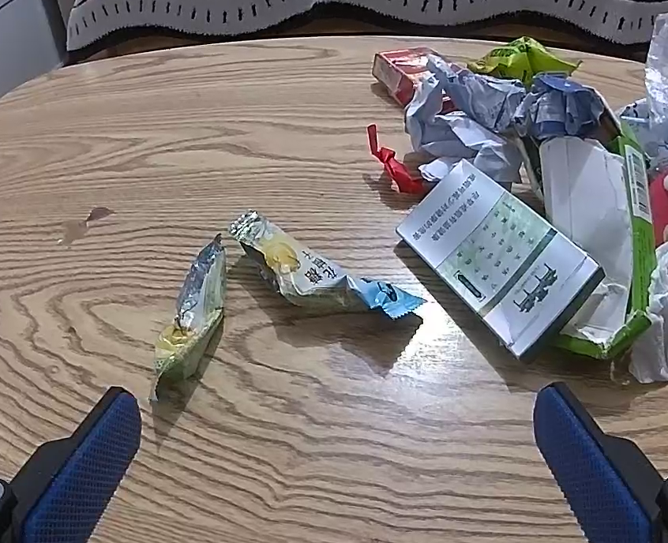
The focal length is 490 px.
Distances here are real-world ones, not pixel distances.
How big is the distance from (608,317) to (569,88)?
0.387 feet

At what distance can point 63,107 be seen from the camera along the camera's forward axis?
417mm

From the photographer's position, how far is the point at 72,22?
886mm

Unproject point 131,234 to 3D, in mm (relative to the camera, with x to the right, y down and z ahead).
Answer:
(-126, -23, 283)

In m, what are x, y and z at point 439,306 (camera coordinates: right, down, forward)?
(0.052, 0.017, 0.236)

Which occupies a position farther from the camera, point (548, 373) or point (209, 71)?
point (209, 71)

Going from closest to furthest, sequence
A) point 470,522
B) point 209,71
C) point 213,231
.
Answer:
point 470,522 < point 213,231 < point 209,71

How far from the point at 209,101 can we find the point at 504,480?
36.0 centimetres

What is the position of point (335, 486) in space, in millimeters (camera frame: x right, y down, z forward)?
(1, 86, 180)

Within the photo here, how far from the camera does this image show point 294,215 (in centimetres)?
28.5

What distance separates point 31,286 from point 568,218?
11.95 inches

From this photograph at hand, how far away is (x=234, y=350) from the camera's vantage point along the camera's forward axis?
22.5cm

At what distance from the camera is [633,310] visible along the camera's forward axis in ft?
0.608

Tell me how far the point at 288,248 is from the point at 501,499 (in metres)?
0.152

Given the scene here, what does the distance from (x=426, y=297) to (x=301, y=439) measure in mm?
94

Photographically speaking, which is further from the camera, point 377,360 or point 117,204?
point 117,204

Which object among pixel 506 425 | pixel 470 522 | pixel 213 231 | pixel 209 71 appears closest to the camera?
pixel 470 522

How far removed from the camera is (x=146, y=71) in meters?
0.450

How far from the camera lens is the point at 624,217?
198mm

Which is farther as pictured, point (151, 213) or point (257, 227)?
point (151, 213)

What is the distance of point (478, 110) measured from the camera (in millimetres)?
265

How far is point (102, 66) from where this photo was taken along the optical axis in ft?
1.564

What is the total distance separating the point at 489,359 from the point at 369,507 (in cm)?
8.7
